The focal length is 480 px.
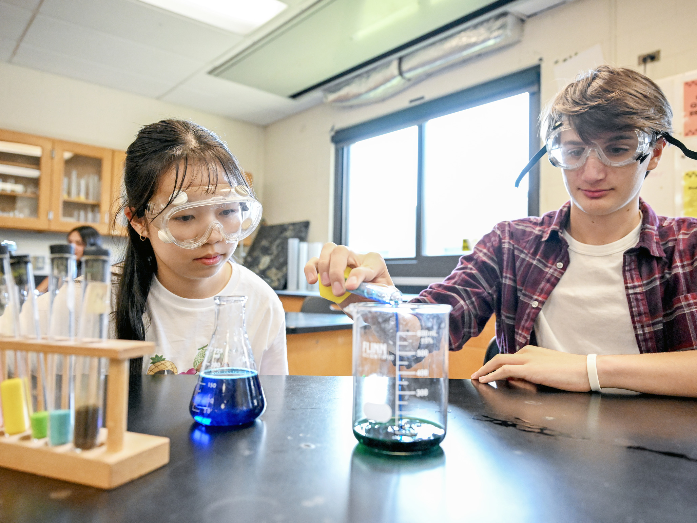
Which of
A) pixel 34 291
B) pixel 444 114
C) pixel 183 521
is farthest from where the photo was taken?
pixel 444 114

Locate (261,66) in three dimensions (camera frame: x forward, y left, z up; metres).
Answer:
(3.76, 0.68, 1.53)

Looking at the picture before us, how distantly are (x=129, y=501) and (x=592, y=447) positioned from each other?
494 millimetres

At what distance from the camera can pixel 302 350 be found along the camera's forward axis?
213 cm

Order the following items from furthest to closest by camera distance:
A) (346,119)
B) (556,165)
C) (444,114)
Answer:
1. (346,119)
2. (444,114)
3. (556,165)

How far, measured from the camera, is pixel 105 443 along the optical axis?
1.58ft

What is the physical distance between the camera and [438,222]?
12.5ft

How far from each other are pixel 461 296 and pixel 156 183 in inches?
33.8

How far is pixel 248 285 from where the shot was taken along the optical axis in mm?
1428

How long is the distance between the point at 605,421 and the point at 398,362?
0.34m

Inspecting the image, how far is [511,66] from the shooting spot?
10.3 feet

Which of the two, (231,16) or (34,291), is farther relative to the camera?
(231,16)

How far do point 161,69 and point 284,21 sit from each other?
1.45 metres

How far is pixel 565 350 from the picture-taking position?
1.26 m

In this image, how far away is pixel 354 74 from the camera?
397cm

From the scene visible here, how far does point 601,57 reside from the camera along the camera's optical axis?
264 cm

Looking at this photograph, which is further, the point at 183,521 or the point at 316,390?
the point at 316,390

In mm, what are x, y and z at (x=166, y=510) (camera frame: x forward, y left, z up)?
(389, 147, -201)

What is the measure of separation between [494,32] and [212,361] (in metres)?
3.03

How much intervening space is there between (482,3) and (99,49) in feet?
9.39

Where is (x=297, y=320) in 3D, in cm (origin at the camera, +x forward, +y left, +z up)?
(222, 24, -28)

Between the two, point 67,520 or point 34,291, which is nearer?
point 67,520

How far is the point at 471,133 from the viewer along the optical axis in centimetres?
354
